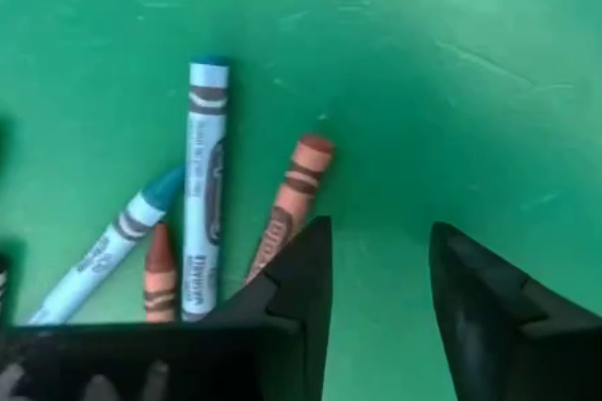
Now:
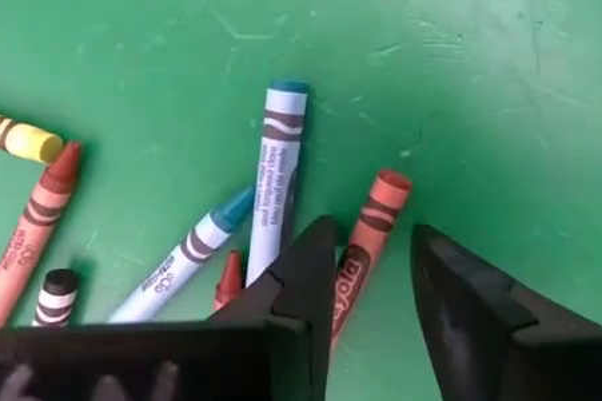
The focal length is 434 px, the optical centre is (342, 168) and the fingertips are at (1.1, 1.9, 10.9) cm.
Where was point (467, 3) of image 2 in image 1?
out of view
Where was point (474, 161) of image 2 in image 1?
[389, 121]
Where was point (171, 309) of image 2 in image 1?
[107, 286]
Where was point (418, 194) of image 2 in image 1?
[339, 156]
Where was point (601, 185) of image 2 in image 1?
[507, 138]
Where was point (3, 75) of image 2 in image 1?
out of view
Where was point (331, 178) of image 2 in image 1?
[253, 145]
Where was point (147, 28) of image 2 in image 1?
out of view
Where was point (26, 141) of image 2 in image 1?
out of view
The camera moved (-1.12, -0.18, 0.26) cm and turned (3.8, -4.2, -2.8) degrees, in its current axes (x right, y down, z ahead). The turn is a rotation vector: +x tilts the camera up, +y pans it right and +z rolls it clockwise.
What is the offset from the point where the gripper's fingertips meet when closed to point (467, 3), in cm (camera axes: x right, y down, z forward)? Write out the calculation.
Same point in image 1: out of view, so can't triangulate
Estimated depth ~ 9.2 cm
Right of the camera = (x - centre x) * depth / focal length = (467 - 342) * 9.2 / 434 = 2.6 cm
Down from the camera = (y - centre y) * depth / focal length = (3 - 168) * 9.2 / 434 = -3.5 cm
Offset = (right, down, depth) - fingertips = (2.6, -3.5, 9.2) - (1.1, 1.9, 10.9) = (1.5, -5.4, -1.7) cm
Between the fingers? no
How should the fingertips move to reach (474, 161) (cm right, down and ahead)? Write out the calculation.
Same point in image 1: (389, 121)
Lens distortion: small
With the camera's turn undone = (389, 121) rotated by (-3.8, 4.2, 2.8) degrees = (423, 153)
Disparity in x = 423 - 474 = -51 px
Pixels from centre = 423 - 342 = 81 px
Depth = (focal length * move right - pixels from centre * move ahead) / disparity = (434 * (-1.12) - 81 * 0.26) / (-51) = (-486.08 - 21.06) / (-51) = -507.14 / (-51) = 9.9 cm
Right of the camera = (x - centre x) * depth / focal length = (474 - 342) * 9.9 / 434 = 3.0 cm
Down from the camera = (y - centre y) * depth / focal length = (161 - 168) * 9.9 / 434 = -0.2 cm
Offset = (right, down, depth) - fingertips = (3.0, -0.2, 9.9) - (1.1, 1.9, 10.9) = (1.9, -2.1, -1.0) cm
Between the fingers? no
